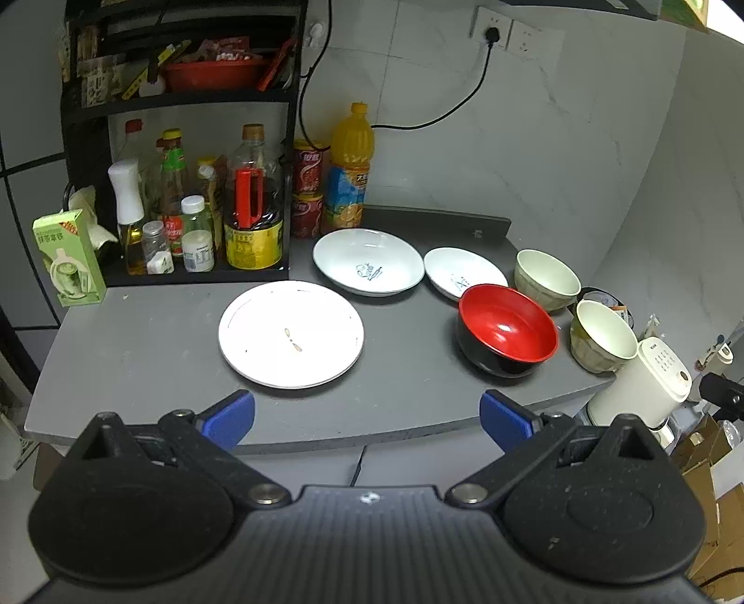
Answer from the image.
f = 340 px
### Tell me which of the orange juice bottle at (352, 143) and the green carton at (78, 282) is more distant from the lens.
the orange juice bottle

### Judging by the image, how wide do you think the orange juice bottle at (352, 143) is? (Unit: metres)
approx. 0.071 metres

